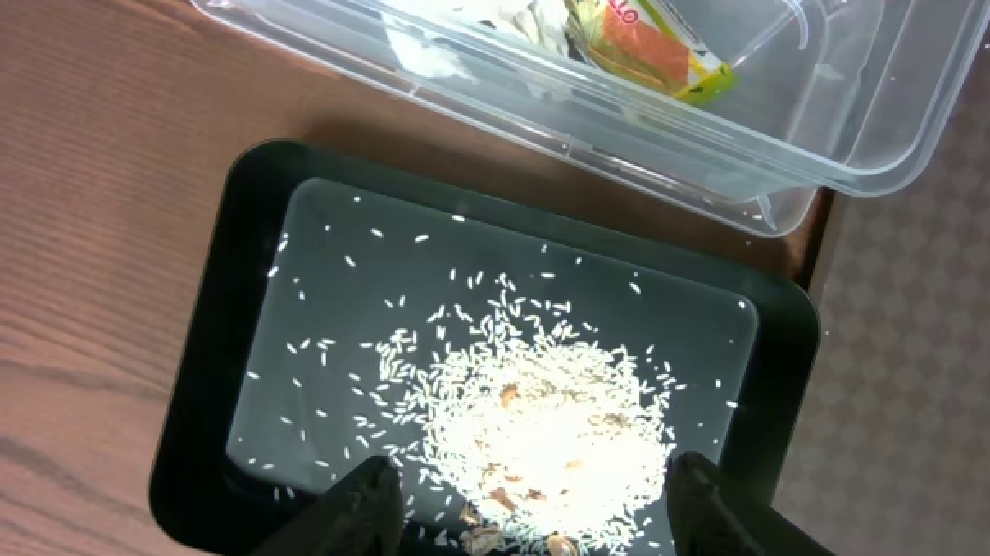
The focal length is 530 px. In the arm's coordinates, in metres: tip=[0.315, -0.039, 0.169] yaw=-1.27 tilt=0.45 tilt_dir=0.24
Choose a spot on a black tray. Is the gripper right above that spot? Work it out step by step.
Black tray: at (213, 492)
Spot straight below the gripper: (515, 358)
Offset right in the image ≈ -0.152 m
Offset up in the image ≈ -0.068 m
Image right, in the arm's axes = (cos(yaw), sin(yaw)) = (cos(-1.27), sin(-1.27)) = (0.296, -0.955)
Image up, in the arm's axes = (-sin(yaw), cos(yaw)) = (0.955, 0.296)
Move = offset right × image right + offset up × image up = -0.152 × (0.296, -0.955) + (-0.068) × (0.955, 0.296) = (-0.110, 0.125) m
Target = tip + move = (0.315, -0.039) + (-0.110, 0.125) = (0.205, 0.086) m
Length of the move = √((-0.110)² + 0.125²) = 0.167 m
Lined up (within 0.02 m)? 0.167 ≥ 0.02, so no
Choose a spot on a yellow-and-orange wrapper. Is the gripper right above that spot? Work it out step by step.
Yellow-and-orange wrapper: at (631, 33)
Spot straight below the gripper: (515, 358)
Offset right in the image ≈ 0.054 m
Offset up in the image ≈ 0.157 m
Image right, in the arm's axes = (cos(yaw), sin(yaw)) = (cos(-1.27), sin(-1.27)) = (0.296, -0.955)
Image up, in the arm's axes = (-sin(yaw), cos(yaw)) = (0.955, 0.296)
Move = offset right × image right + offset up × image up = 0.054 × (0.296, -0.955) + 0.157 × (0.955, 0.296) = (0.166, -0.005) m
Target = tip + move = (0.315, -0.039) + (0.166, -0.005) = (0.481, -0.044) m
Length of the move = √(0.166² + (-0.005)²) = 0.166 m
Lined up (within 0.02 m)? 0.166 ≥ 0.02, so no
